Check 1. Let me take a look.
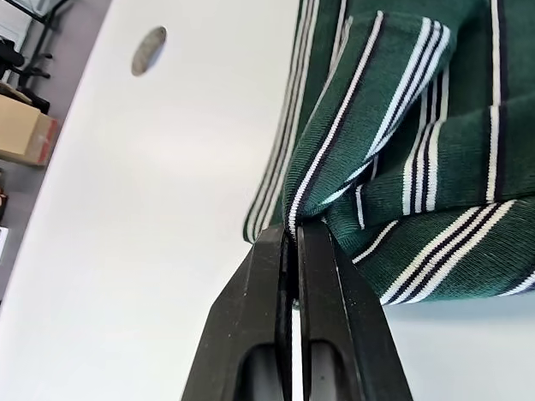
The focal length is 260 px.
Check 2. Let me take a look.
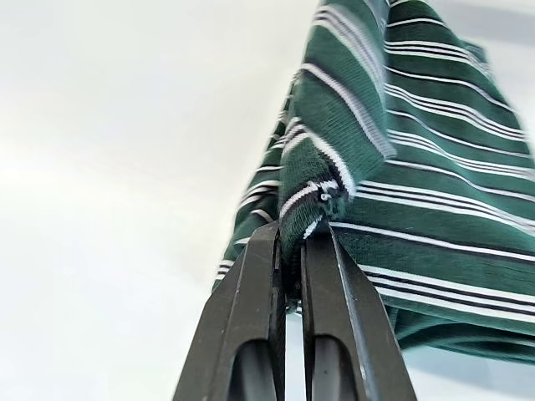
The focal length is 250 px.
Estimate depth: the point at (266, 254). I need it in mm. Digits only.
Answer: 68
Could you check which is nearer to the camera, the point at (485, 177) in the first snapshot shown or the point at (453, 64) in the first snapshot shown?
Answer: point at (485, 177) in the first snapshot shown
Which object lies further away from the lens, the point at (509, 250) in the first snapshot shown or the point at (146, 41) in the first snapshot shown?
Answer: point at (146, 41) in the first snapshot shown
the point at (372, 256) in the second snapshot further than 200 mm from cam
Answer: No.
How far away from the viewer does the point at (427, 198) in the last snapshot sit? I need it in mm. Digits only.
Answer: 104
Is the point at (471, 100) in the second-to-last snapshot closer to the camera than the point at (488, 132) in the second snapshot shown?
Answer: Yes.
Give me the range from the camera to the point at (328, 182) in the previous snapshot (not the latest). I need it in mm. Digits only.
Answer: 97
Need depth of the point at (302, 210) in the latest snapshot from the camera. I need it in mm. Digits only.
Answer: 72
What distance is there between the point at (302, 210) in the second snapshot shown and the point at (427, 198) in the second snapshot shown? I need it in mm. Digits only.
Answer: 64
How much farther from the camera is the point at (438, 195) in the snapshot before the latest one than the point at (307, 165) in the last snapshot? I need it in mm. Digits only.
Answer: 26
